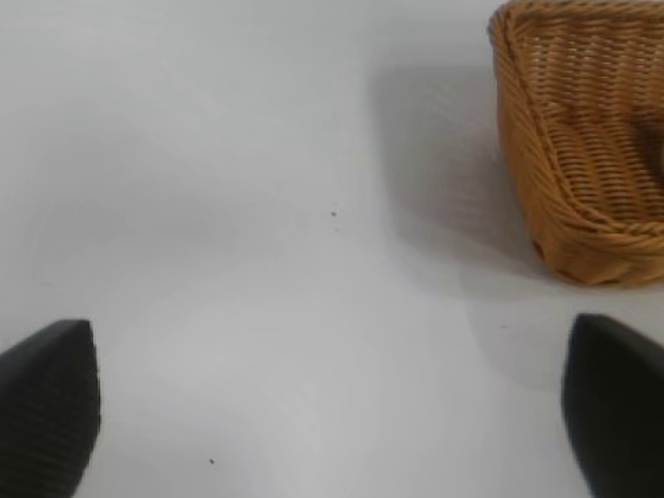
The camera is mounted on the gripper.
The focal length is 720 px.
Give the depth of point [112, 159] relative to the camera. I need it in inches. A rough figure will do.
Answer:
Depth: 19 in.
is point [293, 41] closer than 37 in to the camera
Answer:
Yes.
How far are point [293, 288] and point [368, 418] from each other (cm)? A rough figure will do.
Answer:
Close to 9 cm.
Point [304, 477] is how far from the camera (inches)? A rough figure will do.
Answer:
14 in.
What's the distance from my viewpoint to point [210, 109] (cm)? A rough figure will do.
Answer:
The depth is 51 cm.
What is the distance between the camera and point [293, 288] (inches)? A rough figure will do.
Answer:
Point [293, 288] sits about 17 in away.
